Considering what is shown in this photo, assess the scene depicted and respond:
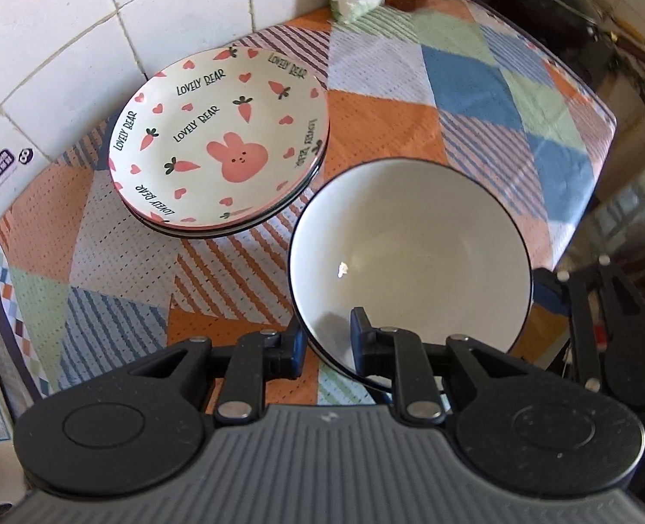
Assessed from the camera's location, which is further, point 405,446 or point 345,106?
point 345,106

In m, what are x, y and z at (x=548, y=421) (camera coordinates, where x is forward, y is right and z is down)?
(0.049, 0.047, 0.034)

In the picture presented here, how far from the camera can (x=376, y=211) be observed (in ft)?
0.56

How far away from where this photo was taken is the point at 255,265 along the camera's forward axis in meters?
0.26

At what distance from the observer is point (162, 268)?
0.26 metres

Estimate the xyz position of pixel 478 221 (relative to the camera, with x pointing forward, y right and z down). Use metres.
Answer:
(0.162, 0.085, -0.021)

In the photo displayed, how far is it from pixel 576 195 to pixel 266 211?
36.3 centimetres

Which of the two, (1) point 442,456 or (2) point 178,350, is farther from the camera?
(2) point 178,350

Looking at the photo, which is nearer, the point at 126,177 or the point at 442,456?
the point at 442,456

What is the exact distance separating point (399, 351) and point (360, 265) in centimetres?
9.1

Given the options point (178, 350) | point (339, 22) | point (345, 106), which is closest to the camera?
point (178, 350)

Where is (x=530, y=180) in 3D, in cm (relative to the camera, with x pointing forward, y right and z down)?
(30.0, 23.4, -8.8)

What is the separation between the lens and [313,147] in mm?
241

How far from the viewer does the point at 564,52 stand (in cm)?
43.3

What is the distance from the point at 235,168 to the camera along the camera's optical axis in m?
0.26

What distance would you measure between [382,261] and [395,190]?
0.130 ft

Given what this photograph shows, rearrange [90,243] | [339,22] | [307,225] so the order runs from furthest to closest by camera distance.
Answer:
[339,22] > [90,243] > [307,225]

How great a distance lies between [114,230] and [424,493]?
0.31 m

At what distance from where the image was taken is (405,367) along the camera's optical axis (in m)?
0.08

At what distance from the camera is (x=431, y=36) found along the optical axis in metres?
0.36

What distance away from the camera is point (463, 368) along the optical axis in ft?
0.25

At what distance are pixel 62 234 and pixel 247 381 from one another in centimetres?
31.5

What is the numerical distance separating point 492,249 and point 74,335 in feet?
1.13
